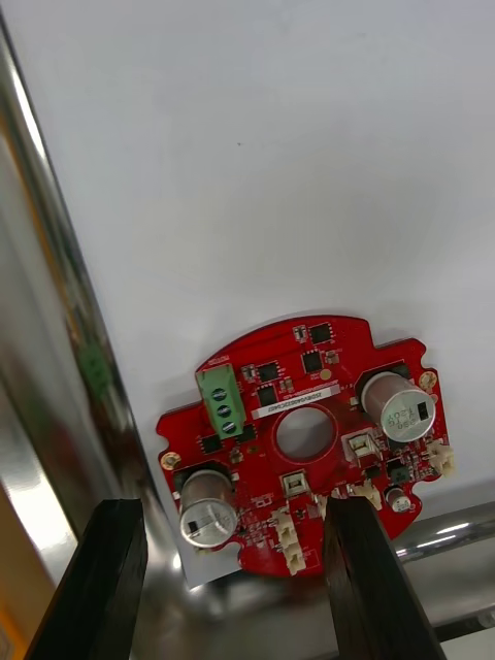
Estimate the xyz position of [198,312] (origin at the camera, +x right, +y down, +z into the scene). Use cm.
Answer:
(-1.1, -0.2, 11.5)

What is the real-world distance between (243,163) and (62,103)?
0.044 m

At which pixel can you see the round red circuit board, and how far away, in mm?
[298,433], 129 mm

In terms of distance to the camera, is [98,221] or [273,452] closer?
[98,221]

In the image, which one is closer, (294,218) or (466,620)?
(294,218)

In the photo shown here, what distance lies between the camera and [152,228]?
105 mm

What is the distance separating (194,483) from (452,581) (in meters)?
0.104

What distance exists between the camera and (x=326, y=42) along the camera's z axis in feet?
0.315

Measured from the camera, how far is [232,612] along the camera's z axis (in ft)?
0.469

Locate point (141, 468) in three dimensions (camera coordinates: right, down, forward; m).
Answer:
(-0.030, 0.047, 0.127)

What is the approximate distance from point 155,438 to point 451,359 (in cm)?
9.9

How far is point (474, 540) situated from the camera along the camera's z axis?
0.153 metres

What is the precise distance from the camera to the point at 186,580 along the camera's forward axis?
0.468ft

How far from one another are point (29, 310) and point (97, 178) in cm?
3.6

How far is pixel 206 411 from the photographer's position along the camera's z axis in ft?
0.398

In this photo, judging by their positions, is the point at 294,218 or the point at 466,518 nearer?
the point at 294,218

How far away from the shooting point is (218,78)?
9.5 cm

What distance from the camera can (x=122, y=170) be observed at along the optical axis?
99mm
